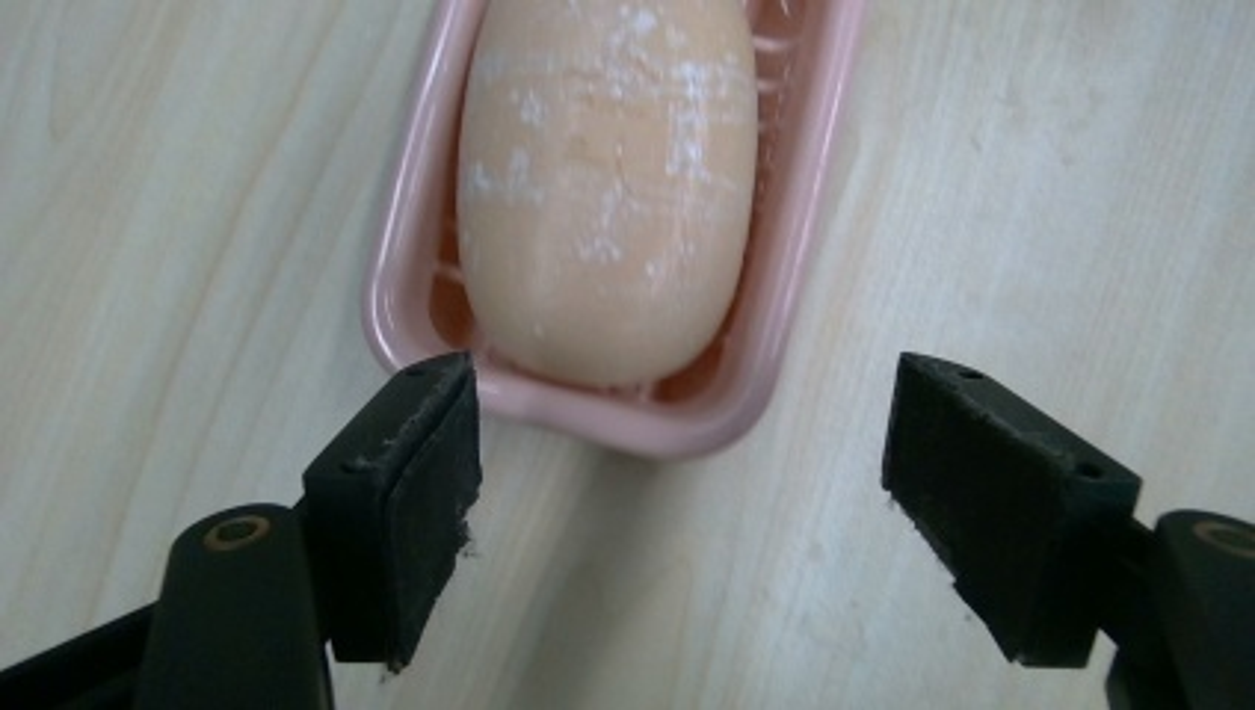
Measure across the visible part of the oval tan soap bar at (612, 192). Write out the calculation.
Real size ≈ 5.5 cm
Endpoints: (457, 192), (750, 192)
Apparent size = 750 − 457 = 293 px
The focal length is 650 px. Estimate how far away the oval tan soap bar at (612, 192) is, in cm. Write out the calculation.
Distance = focal length × real size ÷ apparent size = 650 × 5.5 ÷ 293 = 12.2 cm
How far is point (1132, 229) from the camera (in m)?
0.16
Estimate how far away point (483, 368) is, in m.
0.13
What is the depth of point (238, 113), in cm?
16.0
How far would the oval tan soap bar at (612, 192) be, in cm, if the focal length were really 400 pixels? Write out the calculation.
Distance = focal length × real size ÷ apparent size = 400 × 5.5 ÷ 293 = 7.5 cm
